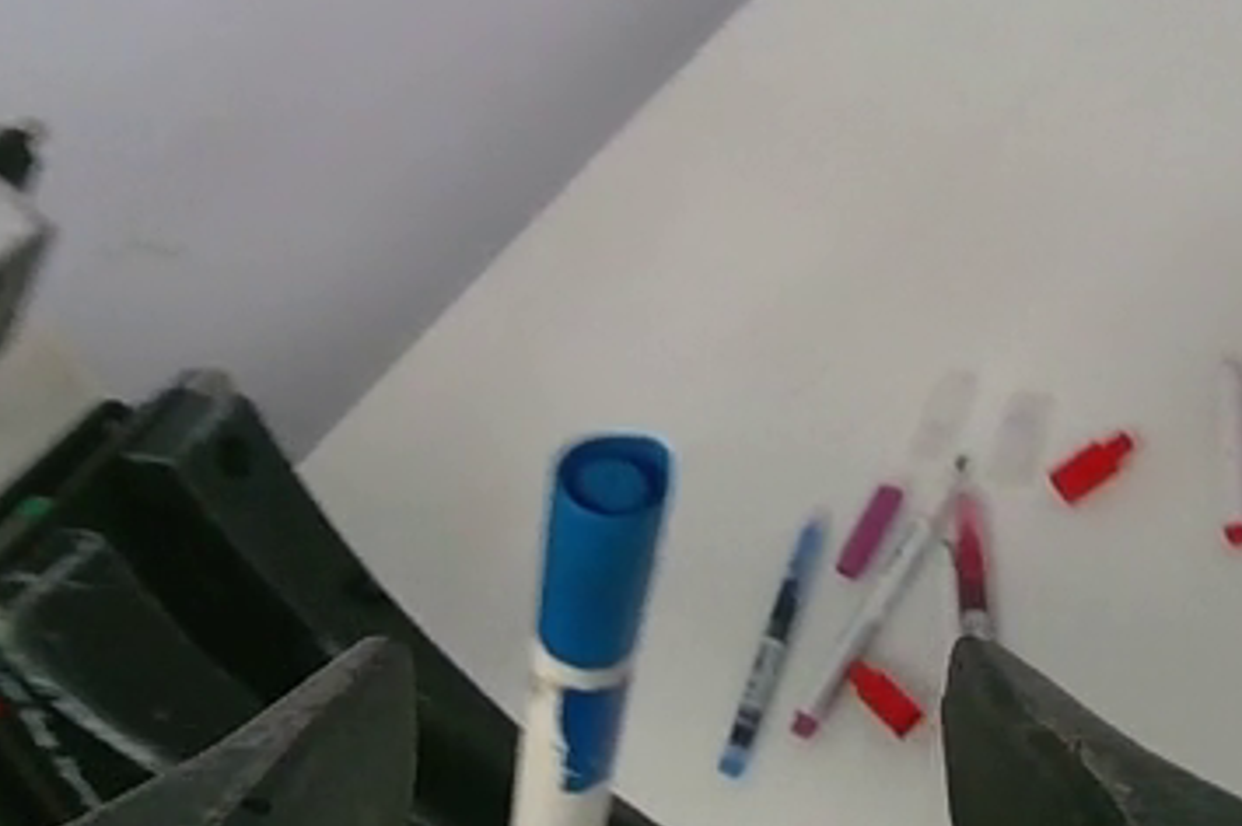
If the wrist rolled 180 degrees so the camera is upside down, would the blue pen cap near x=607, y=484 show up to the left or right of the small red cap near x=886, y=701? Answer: right
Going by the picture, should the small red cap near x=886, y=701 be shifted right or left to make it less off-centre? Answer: left
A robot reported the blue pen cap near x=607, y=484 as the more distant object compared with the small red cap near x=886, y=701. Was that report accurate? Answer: no
